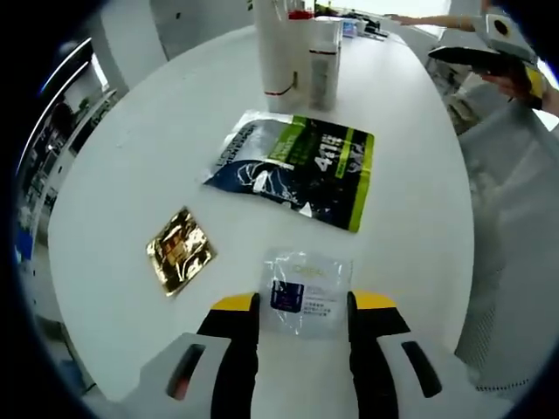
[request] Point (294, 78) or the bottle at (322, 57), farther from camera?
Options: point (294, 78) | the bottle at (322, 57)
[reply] point (294, 78)
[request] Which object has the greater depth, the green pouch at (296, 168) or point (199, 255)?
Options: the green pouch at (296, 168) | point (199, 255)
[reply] the green pouch at (296, 168)
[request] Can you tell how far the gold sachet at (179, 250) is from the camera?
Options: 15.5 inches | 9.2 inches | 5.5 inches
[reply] 5.5 inches
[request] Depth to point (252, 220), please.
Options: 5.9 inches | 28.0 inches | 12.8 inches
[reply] 5.9 inches
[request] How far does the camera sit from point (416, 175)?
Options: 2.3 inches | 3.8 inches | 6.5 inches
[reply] 6.5 inches
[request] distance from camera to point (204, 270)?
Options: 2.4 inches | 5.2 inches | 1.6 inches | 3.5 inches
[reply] 5.2 inches
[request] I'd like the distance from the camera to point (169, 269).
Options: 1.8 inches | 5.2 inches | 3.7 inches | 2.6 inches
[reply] 5.2 inches
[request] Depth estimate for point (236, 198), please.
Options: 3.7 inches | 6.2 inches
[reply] 6.2 inches
